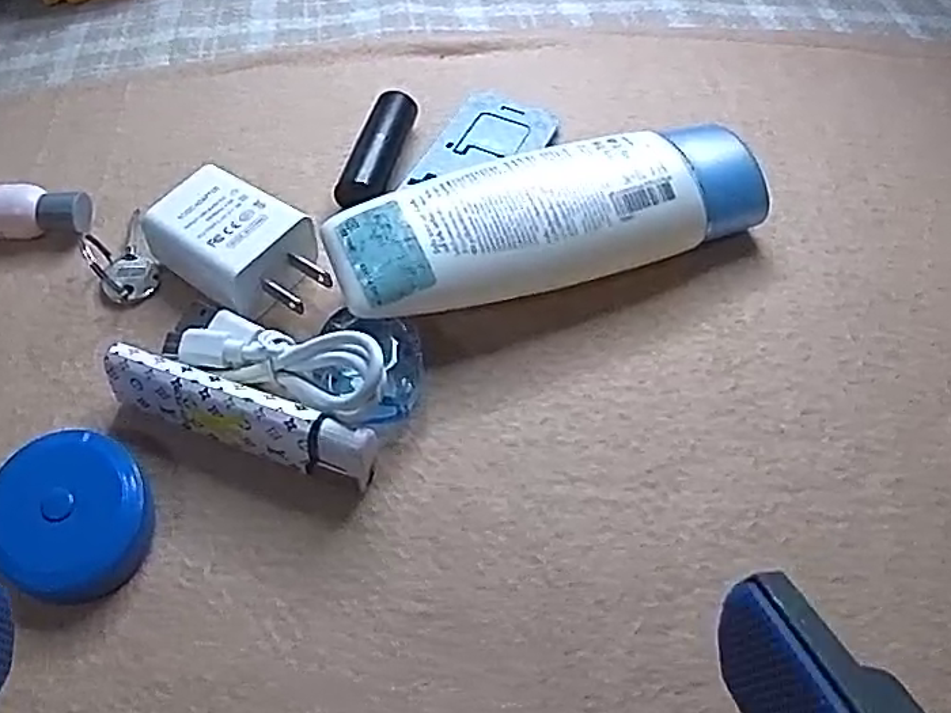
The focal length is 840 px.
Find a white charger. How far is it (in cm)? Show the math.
Location: (220, 232)
Edge pixels: (211, 299), (269, 194)
Size in the image = √((269 - 211)² + (299 - 194)²) = 120 px
Actual size ≈ 3.8 cm
Depth = focal length × actual size / size in the image = 840 × 3.8 / 120 = 26.6 cm
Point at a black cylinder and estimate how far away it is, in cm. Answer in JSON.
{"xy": [371, 166], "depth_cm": 28.2}
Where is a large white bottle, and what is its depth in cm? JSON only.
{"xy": [590, 208], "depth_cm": 24.1}
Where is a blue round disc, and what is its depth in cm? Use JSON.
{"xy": [69, 520], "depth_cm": 21.2}
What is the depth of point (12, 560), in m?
0.21
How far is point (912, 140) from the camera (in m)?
0.29
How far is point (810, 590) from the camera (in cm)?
19.5
